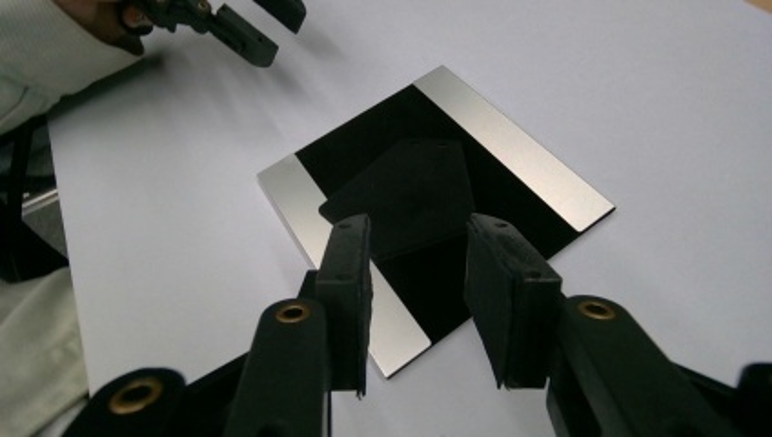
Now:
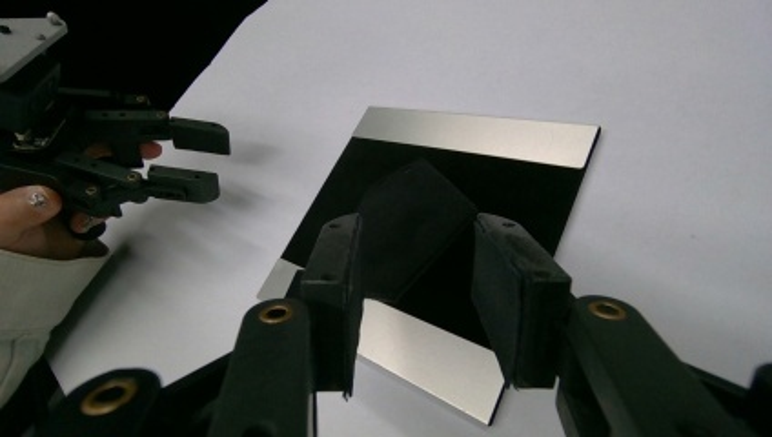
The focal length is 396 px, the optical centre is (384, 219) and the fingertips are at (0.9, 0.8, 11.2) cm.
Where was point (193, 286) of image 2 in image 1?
[206, 132]
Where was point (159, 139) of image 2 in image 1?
out of view
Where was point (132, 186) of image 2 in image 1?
[198, 14]
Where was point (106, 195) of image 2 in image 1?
[171, 9]
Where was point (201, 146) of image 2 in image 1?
[274, 10]
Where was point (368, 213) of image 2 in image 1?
[388, 168]
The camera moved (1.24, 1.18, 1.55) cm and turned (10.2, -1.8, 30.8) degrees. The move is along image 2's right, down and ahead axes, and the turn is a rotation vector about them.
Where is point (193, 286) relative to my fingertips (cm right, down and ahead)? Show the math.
Same point in image 1: (206, 132)
Lens distortion: small
With the camera's turn undone = (206, 132) rotated by (-10.2, 1.8, -30.8) degrees = (220, 299)
Shift in x = 220 − 193 = 27 px
Pixels from centre = 220 − 384 = -164 px
Depth = (focal length × move right − pixels from centre × move ahead) / shift = (396 × 1.24 − (-164) × 1.55) / 27 = (491.04 − (-254.2)) / 27 = 745.24 / 27 = 27.6 cm
Right of the camera = (x − centre x) × depth / focal length = (193 − 384) × 27.6 / 396 = -13.3 cm
Down from the camera = (y − centre y) × depth / focal length = (286 − 219) × 27.6 / 396 = 4.7 cm
Offset = (right, down, depth) − fingertips = (-13.3, 4.7, 27.6) − (0.9, 0.8, 11.2) = (-14.2, 3.9, 16.4) cm
Between the fingers? no
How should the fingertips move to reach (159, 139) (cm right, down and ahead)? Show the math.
Same point in image 1: out of view, so can't triangulate
Estimated depth ≈ 28.4 cm
Right of the camera ≈ -16.3 cm
Down from the camera ≈ -5.8 cm
Offset = (right, down, depth) − fingertips = (-16.3, -5.8, 28.4) − (0.9, 0.8, 11.2) = (-17.2, -6.6, 17.2) cm
Between the fingers? no
